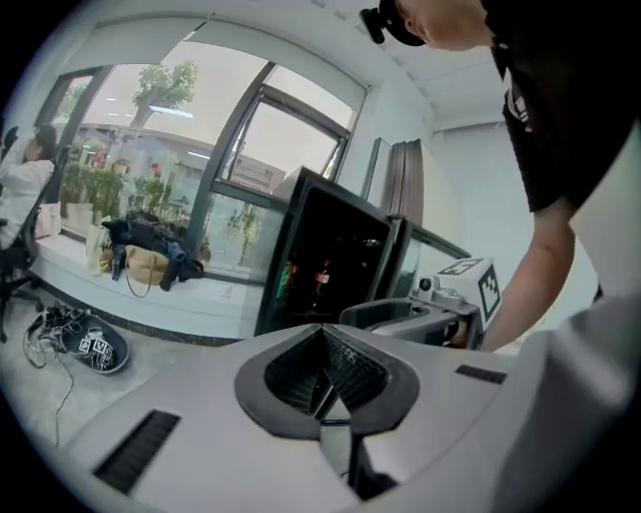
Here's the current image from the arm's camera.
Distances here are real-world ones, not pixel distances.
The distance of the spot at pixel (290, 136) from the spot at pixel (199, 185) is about eighty-two centimetres.
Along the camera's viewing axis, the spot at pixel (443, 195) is ninety-one centimetres out.
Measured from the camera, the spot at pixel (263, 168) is one hundred seven centimetres away.
